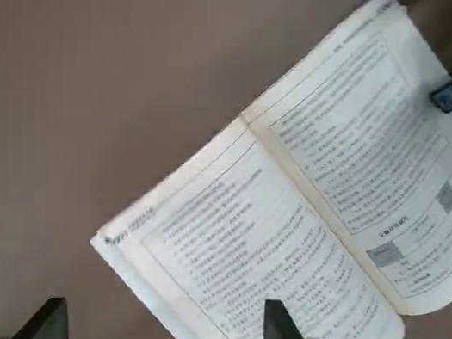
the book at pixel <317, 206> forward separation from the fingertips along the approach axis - 131 millimeters.
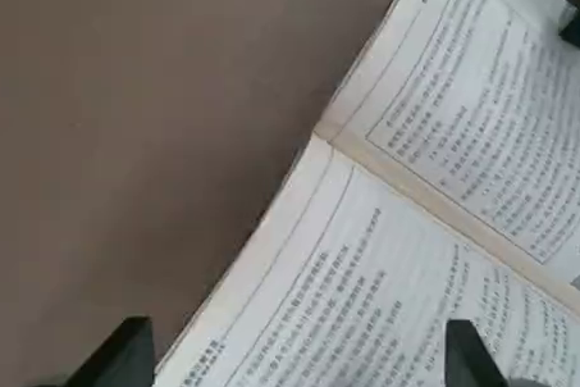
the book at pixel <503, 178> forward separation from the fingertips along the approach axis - 102 millimeters.
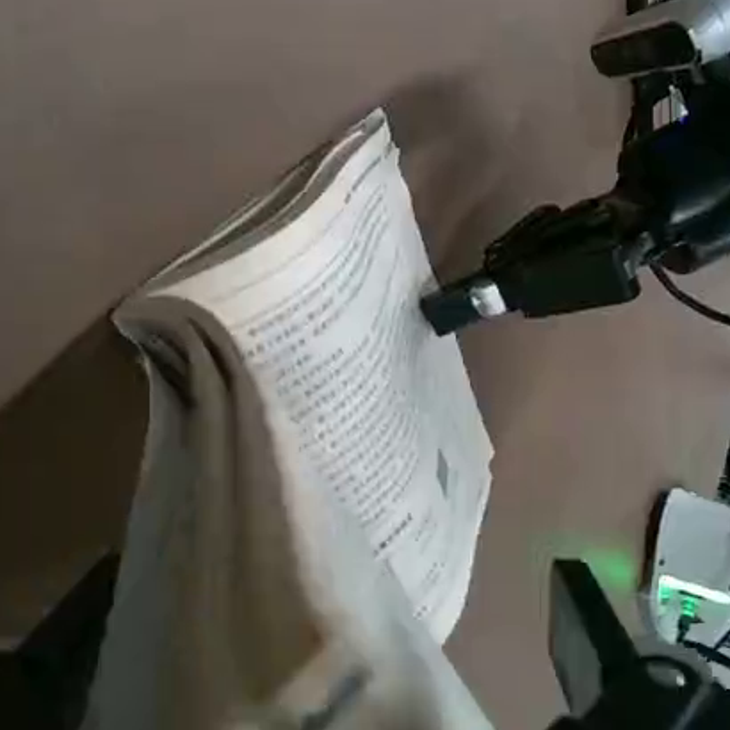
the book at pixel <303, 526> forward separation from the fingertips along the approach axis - 12 millimeters.
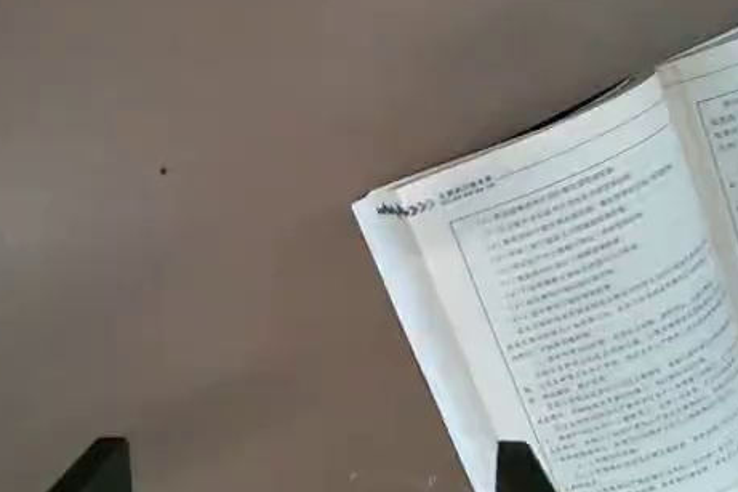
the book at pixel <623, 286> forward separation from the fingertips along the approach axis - 144 millimeters.
